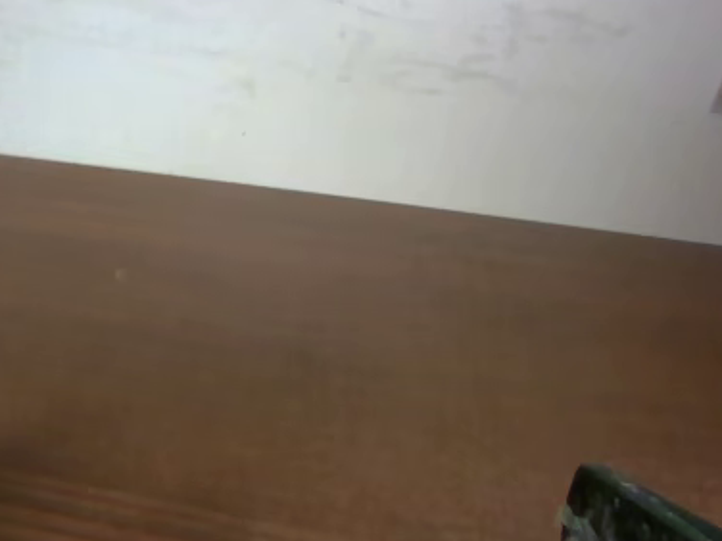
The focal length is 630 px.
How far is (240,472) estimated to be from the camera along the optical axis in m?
0.306

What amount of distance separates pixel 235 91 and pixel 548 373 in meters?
0.365

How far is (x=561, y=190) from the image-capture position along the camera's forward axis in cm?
63.3

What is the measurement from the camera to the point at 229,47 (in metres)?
0.554

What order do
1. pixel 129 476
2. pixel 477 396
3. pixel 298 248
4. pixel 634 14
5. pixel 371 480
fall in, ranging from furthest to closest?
pixel 634 14 > pixel 298 248 > pixel 477 396 > pixel 371 480 > pixel 129 476

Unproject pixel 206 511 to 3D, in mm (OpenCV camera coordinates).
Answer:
(-72, 112, 282)

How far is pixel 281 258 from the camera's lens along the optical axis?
50.1 cm

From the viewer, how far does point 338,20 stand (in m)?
0.548

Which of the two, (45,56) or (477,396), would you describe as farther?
(45,56)

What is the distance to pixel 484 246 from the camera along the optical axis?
582 millimetres

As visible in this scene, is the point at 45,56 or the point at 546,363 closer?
the point at 546,363

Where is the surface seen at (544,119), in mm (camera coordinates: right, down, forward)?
(164, -137, 598)

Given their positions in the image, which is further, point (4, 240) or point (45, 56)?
point (45, 56)

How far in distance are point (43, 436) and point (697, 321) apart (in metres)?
0.479

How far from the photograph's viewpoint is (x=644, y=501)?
83 mm

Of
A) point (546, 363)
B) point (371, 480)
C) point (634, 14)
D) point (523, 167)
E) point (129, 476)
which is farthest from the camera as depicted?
point (523, 167)

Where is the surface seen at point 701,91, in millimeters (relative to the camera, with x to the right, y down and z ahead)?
(294, -157, 591)

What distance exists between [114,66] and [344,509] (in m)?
0.457

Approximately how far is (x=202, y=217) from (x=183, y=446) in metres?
0.269

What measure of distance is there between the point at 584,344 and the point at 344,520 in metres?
0.248

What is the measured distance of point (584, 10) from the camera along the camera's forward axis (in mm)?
554

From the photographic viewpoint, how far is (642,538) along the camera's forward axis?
0.081 m

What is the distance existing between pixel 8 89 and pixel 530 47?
1.593 ft
